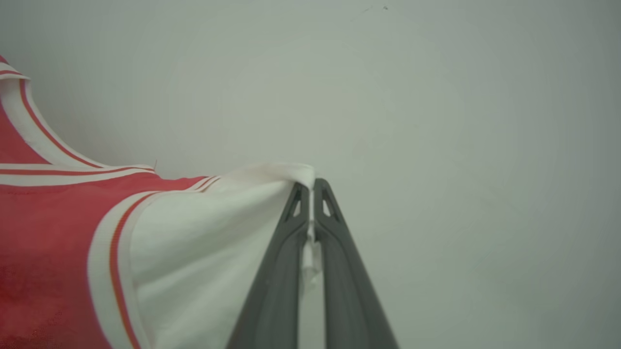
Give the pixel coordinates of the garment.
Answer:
(49,233)

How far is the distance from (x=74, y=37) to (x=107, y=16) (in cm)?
5.8

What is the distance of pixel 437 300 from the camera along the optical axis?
34.3 centimetres

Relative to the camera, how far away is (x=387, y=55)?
12.30 inches

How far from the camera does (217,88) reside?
337mm

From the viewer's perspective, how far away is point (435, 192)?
12.78 inches

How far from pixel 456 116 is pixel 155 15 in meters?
0.433

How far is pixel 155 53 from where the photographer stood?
322 millimetres

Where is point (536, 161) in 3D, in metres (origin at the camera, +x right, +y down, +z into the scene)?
(0.304, -0.014, 0.302)

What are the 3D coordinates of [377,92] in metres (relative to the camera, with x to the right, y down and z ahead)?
(0.093, -0.109, 0.320)

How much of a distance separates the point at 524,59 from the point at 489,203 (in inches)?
7.56

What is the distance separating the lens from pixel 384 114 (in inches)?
12.70

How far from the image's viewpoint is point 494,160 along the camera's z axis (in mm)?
308

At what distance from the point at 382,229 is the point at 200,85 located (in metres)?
0.334

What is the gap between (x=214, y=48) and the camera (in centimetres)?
32.6

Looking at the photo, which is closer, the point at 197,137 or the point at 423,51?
the point at 423,51
